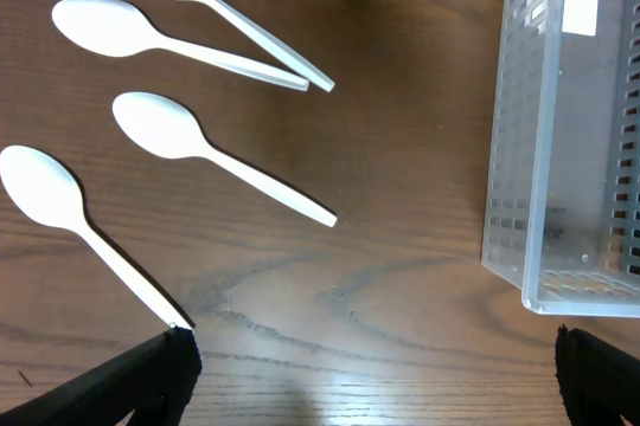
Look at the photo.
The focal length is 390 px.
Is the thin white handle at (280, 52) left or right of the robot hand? Easy: left.
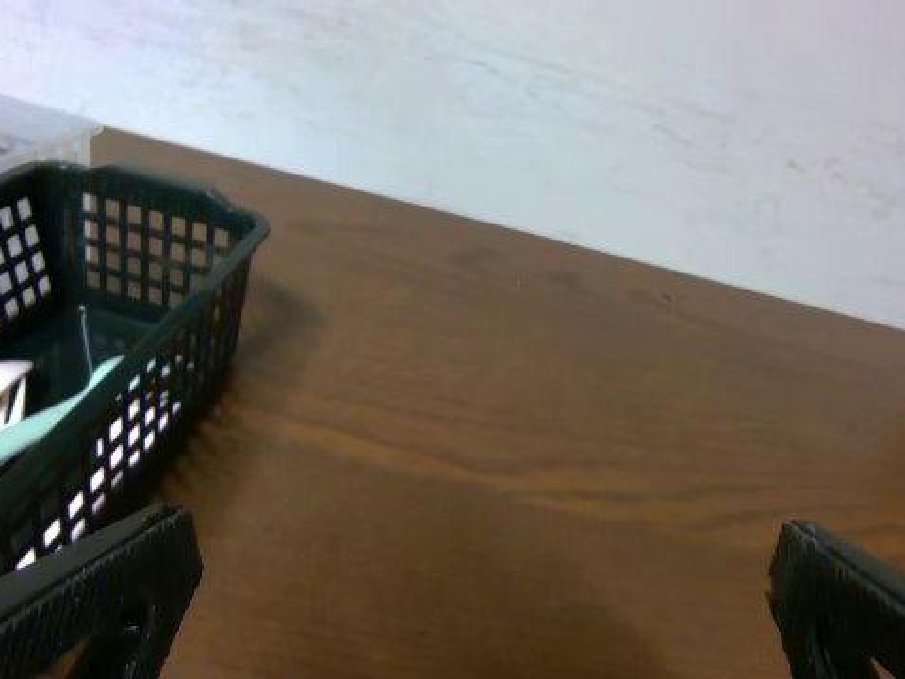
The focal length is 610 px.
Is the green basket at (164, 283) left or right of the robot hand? Easy: left.
